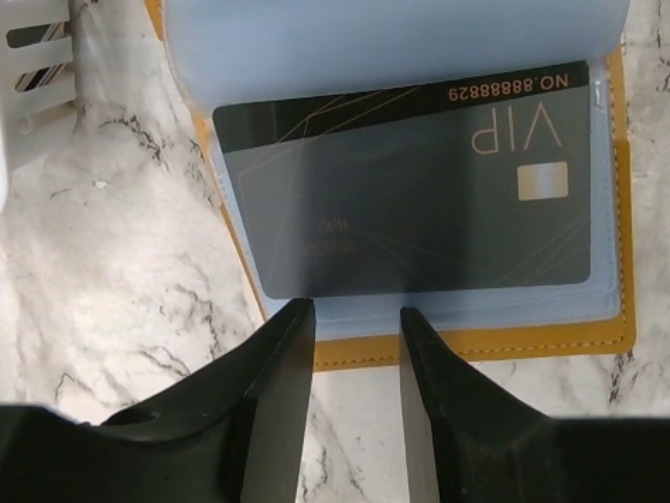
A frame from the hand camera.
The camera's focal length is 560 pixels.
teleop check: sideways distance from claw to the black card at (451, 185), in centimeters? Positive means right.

2.4

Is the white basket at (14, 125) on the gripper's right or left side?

left

